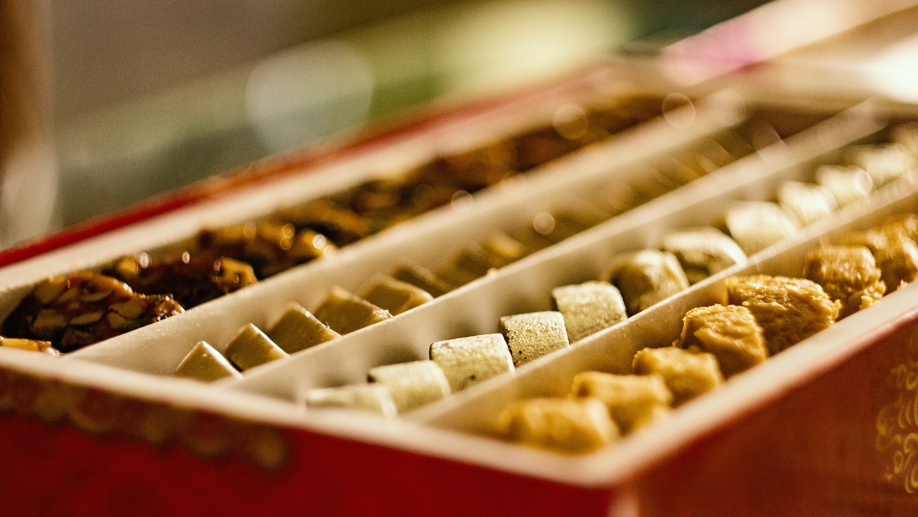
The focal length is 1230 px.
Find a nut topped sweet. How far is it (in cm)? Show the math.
Pixel: (784, 307)
Endpoints: (727, 289), (834, 322)
Apparent span = sqrt((834 - 727)**2 + (322 - 289)**2) = 112 px
Real span ~ 2.7 cm
Distance = focal length * real span / apparent span = 1230 * 2.7 / 112 = 29.7 cm
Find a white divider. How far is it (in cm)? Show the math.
Pixel: (409, 244)
Endpoints: (61, 360), (860, 122)
Apparent span = sqrt((860 - 61)**2 + (360 - 122)**2) = 834 px
Real span ~ 26.0 cm
Distance = focal length * real span / apparent span = 1230 * 26.0 / 834 = 38.3 cm
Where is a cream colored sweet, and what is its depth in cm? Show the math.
Pixel: (559, 424)
Endpoints: (497, 421), (617, 427)
Apparent span = sqrt((617 - 497)**2 + (427 - 421)**2) = 120 px
Real span ~ 2.4 cm
Distance = focal length * real span / apparent span = 1230 * 2.4 / 120 = 24.6 cm
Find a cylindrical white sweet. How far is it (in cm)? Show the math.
Pixel: (355, 398)
Endpoints: (306, 395), (394, 402)
Apparent span = sqrt((394 - 306)**2 + (402 - 395)**2) = 88 px
Real span ~ 1.9 cm
Distance = focal length * real span / apparent span = 1230 * 1.9 / 88 = 26.6 cm
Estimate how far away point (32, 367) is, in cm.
26.8
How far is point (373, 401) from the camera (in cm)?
26.6
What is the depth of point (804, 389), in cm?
25.6
